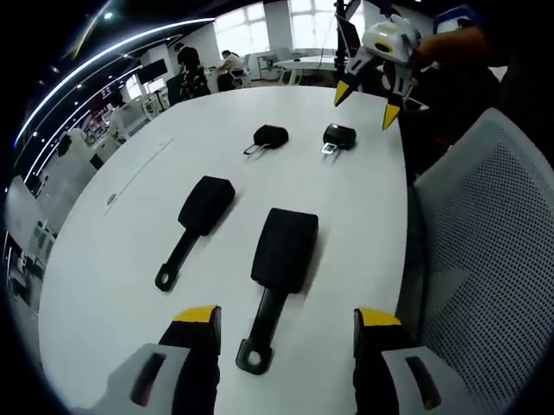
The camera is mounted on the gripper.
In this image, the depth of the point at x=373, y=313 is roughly 3.5 inches.
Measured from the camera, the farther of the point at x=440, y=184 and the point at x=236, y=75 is the point at x=236, y=75.
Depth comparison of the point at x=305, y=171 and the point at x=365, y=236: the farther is the point at x=305, y=171.
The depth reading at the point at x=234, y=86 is 110.1 inches.
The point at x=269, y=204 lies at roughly 8.9 inches from the camera.
